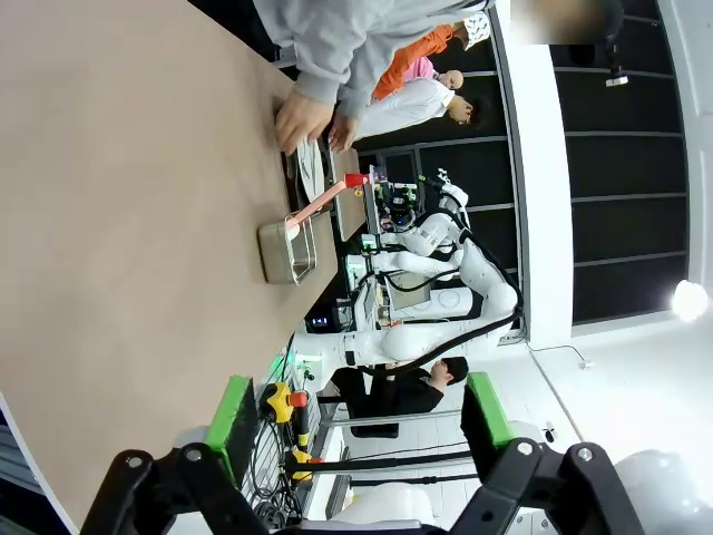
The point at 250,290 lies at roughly 63.0 cm from the camera.
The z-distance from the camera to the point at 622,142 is 417.2 cm.
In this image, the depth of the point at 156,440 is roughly 34.2 cm.
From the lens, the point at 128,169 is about 35.1 cm away.
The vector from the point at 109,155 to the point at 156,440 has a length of 27.9 cm.
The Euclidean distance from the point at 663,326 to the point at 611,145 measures 263.6 cm.
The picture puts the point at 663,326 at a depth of 453.4 cm.
